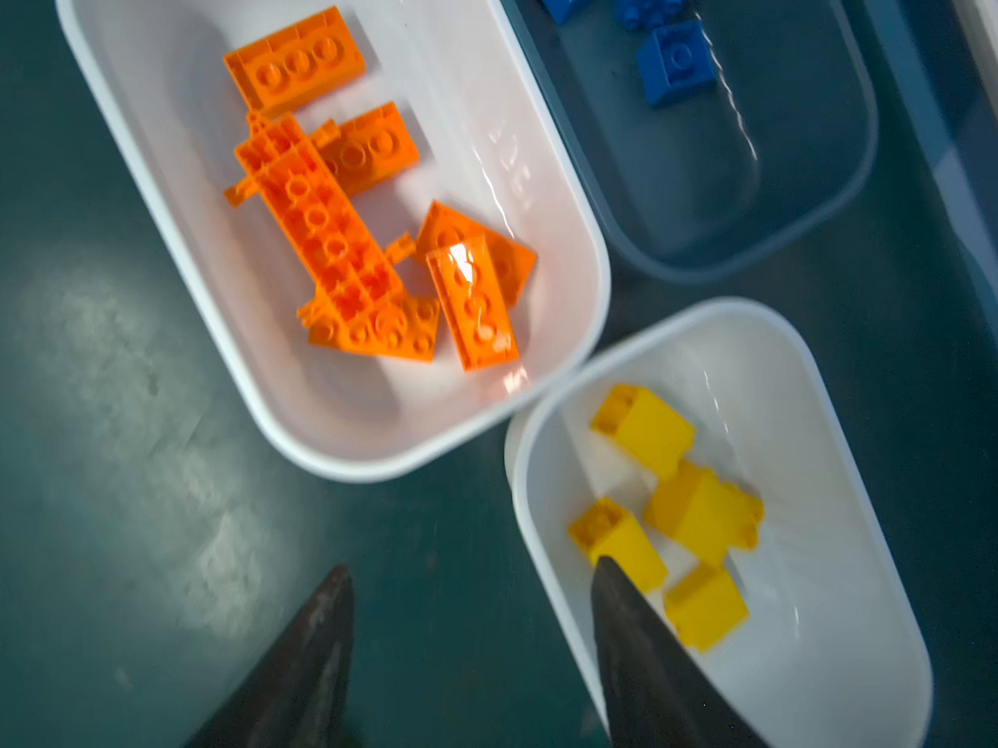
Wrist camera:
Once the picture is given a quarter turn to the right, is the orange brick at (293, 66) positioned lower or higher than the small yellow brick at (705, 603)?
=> Higher
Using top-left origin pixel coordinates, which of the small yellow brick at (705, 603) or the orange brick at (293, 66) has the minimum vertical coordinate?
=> The orange brick
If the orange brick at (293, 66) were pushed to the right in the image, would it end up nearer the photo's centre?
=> Yes
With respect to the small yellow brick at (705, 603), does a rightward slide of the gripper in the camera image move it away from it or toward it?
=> Toward it
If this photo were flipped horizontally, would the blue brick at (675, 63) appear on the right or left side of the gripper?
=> Left
